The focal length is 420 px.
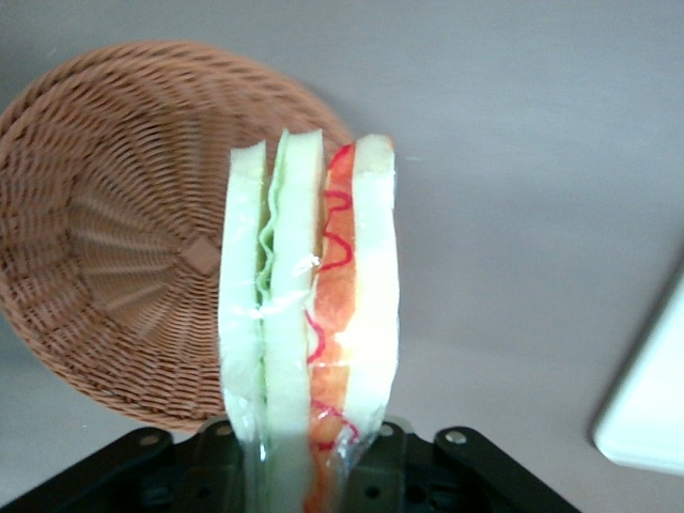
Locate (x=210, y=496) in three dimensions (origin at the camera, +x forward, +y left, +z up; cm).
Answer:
(8.4, 2.7, -4.8)

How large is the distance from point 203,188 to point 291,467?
0.818 feet

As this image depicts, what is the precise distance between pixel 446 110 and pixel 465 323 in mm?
182

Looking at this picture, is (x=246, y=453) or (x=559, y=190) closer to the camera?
(x=246, y=453)

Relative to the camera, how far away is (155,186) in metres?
0.31

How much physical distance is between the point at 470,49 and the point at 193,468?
0.30 metres

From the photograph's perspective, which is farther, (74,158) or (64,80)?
(74,158)

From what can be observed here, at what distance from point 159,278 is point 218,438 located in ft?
0.84

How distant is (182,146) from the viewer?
29.8 centimetres

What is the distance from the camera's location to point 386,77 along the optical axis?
0.29 meters

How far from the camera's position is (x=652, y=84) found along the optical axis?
11.65 inches

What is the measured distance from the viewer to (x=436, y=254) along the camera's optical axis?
34.5 cm

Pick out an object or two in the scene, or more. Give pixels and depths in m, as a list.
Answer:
- wrapped sandwich (311,322): 0.103 m

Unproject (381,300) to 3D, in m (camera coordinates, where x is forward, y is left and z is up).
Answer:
(0.103, -0.009, -0.010)

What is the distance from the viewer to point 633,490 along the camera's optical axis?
449 millimetres

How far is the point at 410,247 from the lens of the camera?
342 millimetres

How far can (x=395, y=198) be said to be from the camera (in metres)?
0.33

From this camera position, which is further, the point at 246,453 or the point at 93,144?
the point at 93,144
